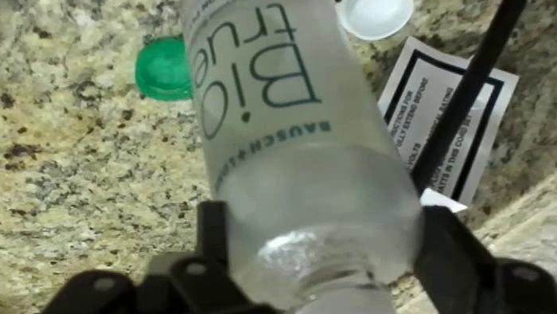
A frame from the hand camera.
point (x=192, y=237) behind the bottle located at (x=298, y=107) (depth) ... 230 mm.
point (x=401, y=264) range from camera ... 159 mm.
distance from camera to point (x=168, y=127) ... 307 mm.
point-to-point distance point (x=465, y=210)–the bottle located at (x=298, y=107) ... 139 mm.
